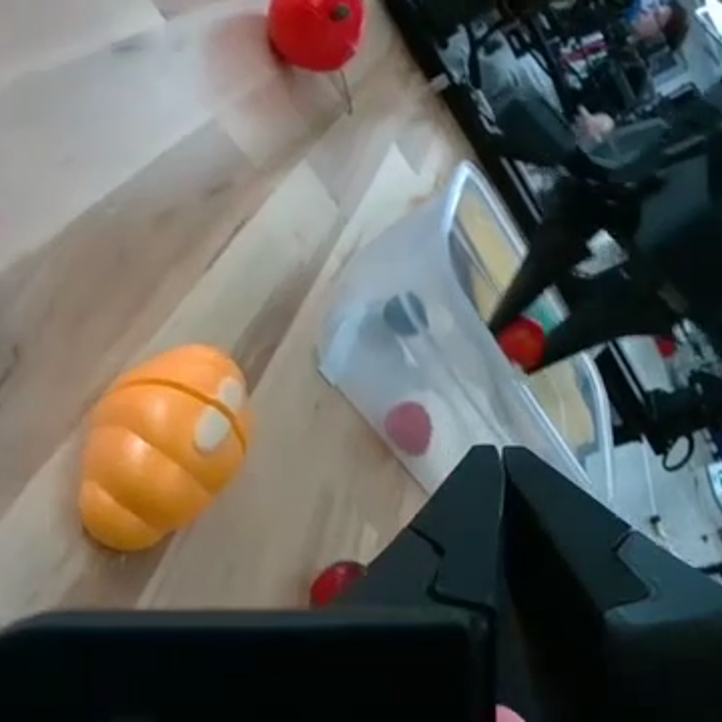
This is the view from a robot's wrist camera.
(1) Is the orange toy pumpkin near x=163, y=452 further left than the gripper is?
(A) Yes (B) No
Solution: (A) Yes
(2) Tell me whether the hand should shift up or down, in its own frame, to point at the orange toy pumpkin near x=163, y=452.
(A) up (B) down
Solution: (B) down
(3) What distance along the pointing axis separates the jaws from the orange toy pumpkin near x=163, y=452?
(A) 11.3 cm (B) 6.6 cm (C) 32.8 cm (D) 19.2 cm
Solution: (B) 6.6 cm
